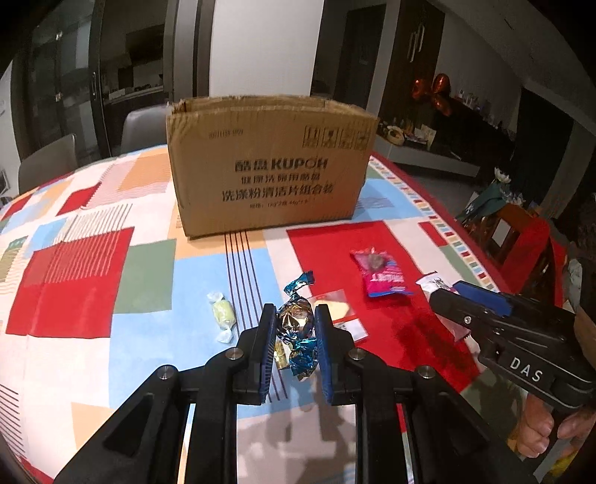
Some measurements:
Depth comparison of the foil candy at (297, 323) and the spot at (336, 343): the farther is the foil candy at (297, 323).
Seen from the camera, the spot at (335, 356) lies at a depth of 8.0 cm.
The estimated depth of the spot at (177, 139) from the camera is 17.4 cm.
